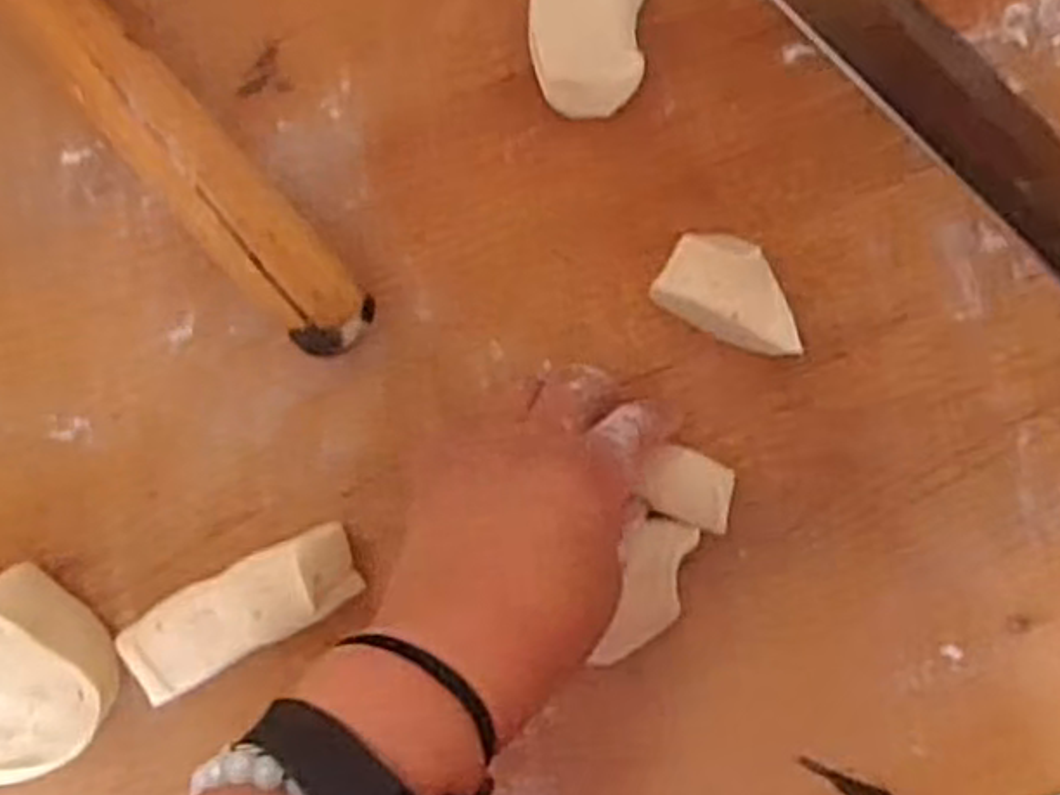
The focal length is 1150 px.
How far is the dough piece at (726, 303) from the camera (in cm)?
47.6
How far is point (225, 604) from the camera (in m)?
0.455
